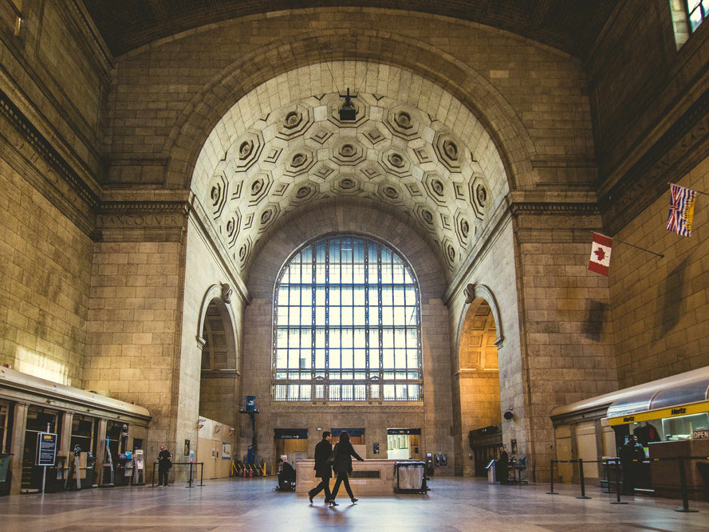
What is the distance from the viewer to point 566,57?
22372 mm

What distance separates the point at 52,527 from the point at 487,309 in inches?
897

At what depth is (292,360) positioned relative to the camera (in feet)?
108

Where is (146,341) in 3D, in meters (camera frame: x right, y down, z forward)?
(-6.16, 2.24, 19.25)

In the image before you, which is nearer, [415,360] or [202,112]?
[202,112]

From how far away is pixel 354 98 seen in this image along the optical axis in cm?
2489

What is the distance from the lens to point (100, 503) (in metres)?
10.4

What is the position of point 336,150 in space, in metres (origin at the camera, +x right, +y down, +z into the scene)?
(-0.82, -5.13, 28.90)

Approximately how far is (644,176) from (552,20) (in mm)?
6877

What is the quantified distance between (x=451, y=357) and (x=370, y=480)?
1836 cm

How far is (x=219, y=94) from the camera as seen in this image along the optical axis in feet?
70.7

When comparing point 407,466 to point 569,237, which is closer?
point 407,466

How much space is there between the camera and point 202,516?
8.34 metres

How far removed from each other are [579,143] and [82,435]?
17071 millimetres

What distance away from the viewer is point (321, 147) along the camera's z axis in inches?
1117

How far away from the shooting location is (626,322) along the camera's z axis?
18.9 meters

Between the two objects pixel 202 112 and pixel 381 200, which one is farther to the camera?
pixel 381 200

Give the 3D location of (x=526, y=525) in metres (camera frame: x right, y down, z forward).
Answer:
(1.89, 2.84, 7.16)

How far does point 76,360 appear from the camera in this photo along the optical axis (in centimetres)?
1864

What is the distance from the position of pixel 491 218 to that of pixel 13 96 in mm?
15141

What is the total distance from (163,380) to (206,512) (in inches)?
414

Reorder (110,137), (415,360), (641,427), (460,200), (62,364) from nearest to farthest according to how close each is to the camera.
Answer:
(641,427) < (62,364) < (110,137) < (460,200) < (415,360)

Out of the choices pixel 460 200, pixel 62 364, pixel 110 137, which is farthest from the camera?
pixel 460 200
